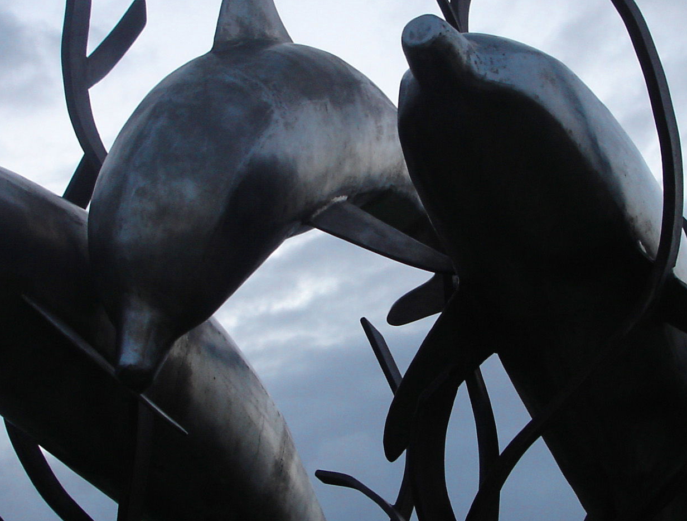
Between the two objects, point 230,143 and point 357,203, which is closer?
point 230,143

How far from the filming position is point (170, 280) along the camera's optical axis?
20.1 ft

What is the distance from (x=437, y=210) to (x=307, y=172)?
4.61ft

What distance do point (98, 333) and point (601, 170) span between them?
3256 millimetres

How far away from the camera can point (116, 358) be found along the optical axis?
6.08m

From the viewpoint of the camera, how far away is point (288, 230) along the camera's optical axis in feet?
22.3

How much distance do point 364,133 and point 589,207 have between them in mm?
2270

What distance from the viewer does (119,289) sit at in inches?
241

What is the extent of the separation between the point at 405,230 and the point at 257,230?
2.15m

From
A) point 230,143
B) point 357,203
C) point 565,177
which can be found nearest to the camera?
point 565,177

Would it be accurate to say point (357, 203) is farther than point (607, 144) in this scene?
Yes

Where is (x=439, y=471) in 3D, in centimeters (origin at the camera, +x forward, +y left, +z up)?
(604, -50, -109)

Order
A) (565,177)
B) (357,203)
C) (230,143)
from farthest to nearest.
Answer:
(357,203) > (230,143) > (565,177)

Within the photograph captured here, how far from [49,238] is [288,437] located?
2.44 m

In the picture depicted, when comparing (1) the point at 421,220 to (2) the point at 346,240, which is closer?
(2) the point at 346,240

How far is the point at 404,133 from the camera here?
536 cm

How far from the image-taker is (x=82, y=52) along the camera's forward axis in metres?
8.18

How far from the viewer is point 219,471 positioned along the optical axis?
773cm

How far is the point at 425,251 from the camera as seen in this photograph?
6994 millimetres

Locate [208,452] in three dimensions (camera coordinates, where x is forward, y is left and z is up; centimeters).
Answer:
(766, 89, -126)

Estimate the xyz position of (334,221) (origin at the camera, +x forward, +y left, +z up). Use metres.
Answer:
(6.92, 0.05, 0.23)

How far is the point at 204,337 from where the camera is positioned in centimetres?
783

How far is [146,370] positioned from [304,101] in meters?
1.91
